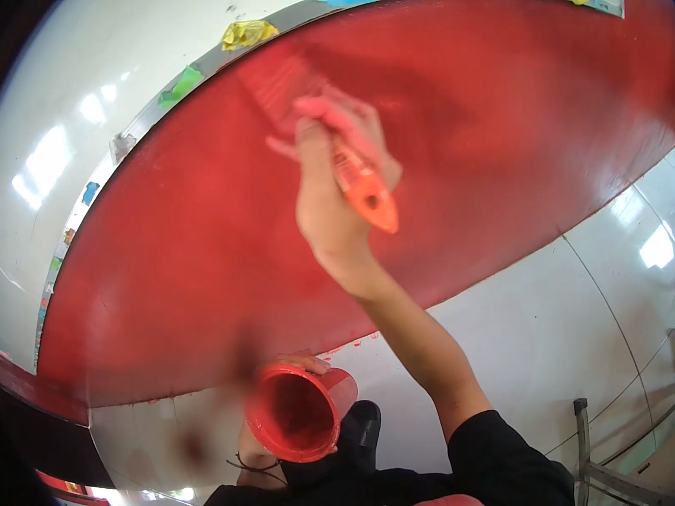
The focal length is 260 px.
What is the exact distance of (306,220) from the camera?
17.9cm

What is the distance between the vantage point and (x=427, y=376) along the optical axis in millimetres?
275

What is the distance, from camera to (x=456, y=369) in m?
0.253

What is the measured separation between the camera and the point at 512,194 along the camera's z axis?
401 mm

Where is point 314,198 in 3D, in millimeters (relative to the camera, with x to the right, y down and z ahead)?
(-16, -36, 169)

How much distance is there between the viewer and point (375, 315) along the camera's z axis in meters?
0.241

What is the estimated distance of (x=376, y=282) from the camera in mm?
218

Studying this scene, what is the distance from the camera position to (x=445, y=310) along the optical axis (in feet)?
2.326

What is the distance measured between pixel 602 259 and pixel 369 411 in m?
0.893

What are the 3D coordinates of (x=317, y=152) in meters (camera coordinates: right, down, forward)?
(-0.014, -0.065, 0.159)

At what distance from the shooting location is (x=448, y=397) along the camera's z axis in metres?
0.257

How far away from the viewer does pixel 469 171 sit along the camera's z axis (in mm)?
325

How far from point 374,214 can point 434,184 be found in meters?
0.206

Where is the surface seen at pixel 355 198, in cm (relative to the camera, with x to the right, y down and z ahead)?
(1.1, -3.5, 16.5)
